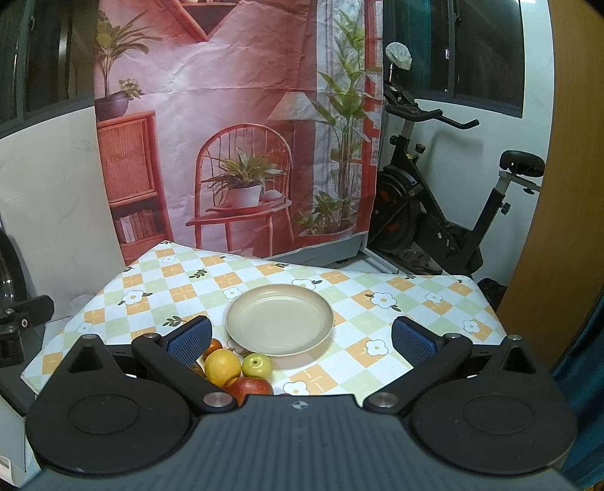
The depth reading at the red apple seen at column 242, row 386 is 13 inches.
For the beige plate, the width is 8 inches.
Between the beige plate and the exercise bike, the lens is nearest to the beige plate.
